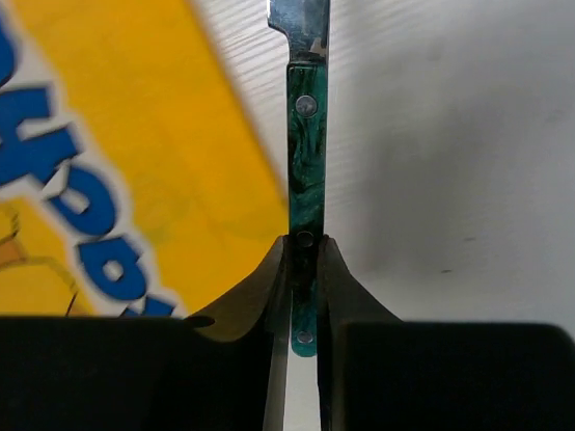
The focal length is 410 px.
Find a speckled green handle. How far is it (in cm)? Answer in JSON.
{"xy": [307, 78], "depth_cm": 11.6}
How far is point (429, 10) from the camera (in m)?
0.172
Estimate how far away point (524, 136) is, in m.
0.184
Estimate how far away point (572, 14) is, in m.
0.163
